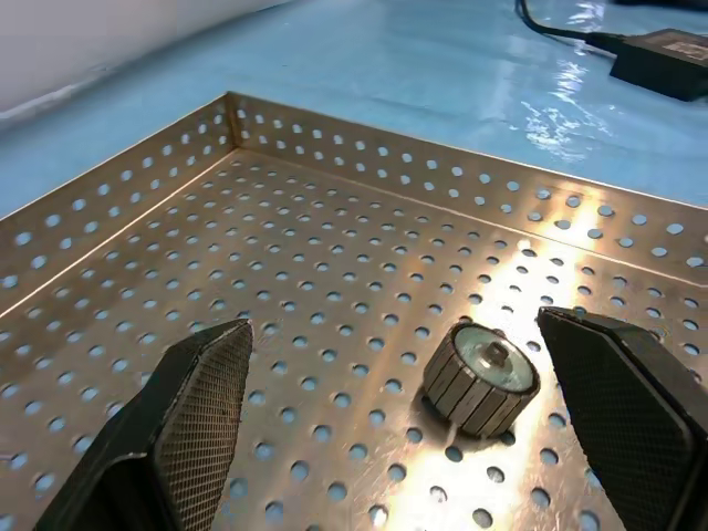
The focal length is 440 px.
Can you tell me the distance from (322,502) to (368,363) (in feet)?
0.211

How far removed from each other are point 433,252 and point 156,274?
160 millimetres

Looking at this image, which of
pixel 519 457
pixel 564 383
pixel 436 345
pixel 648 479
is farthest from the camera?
pixel 436 345

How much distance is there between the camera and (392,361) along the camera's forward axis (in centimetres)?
20.9

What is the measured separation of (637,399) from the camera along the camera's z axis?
6.9 cm

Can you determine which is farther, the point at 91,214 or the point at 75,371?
the point at 91,214

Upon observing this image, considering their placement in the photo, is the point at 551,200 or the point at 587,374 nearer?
the point at 587,374

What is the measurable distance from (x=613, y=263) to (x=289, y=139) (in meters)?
0.222

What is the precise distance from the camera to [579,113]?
40.3cm

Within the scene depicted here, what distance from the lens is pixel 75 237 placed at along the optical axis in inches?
9.78

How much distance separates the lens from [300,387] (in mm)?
200

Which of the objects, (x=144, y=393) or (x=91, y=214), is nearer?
(x=144, y=393)

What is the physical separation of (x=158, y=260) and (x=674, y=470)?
255 millimetres

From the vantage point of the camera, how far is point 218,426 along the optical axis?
8.0 cm

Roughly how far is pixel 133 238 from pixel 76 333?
72mm

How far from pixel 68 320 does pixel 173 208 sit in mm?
98

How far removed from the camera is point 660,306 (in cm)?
23.2

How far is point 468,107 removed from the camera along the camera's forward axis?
15.98 inches

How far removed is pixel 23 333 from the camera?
220 millimetres

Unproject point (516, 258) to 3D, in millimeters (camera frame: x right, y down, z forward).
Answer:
(91, -6, 256)

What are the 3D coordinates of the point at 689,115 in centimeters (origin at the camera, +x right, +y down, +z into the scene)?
(30.1, -14.0, 40.0)

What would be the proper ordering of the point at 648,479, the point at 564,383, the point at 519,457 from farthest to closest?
the point at 519,457 → the point at 564,383 → the point at 648,479

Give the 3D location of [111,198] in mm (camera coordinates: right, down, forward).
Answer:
(-146, -42, 259)
